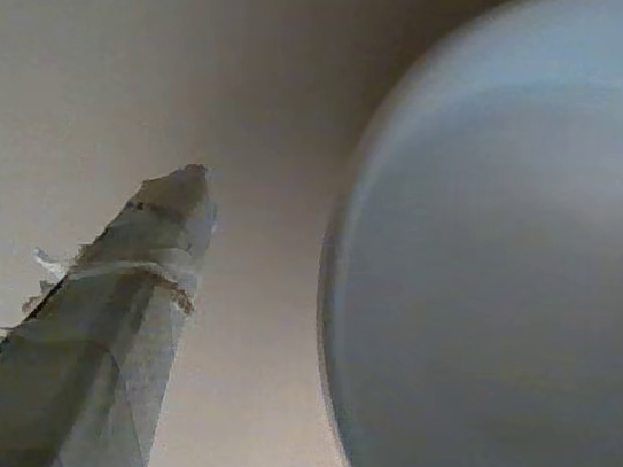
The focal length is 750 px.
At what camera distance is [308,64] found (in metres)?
0.169

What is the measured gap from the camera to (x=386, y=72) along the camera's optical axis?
0.567ft

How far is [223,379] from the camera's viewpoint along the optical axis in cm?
15.8

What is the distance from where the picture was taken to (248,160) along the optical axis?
0.538 feet

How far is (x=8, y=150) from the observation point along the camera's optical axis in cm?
15.5

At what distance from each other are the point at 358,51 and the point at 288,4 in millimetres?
18

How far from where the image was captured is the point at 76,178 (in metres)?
0.157

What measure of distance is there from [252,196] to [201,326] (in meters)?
0.029

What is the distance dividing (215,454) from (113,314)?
67 mm

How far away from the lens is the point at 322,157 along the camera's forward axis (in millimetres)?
168

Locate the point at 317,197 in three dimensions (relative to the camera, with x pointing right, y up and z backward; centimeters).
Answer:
(0.2, 0.8, -16.6)

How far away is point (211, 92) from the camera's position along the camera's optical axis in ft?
0.538

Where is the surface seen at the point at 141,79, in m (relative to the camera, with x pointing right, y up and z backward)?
(-0.034, 0.032, -0.161)

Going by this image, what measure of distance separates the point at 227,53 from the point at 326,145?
0.094 ft

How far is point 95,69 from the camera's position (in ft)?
0.523

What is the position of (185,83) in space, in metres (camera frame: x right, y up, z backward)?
(-0.026, 0.032, -0.163)
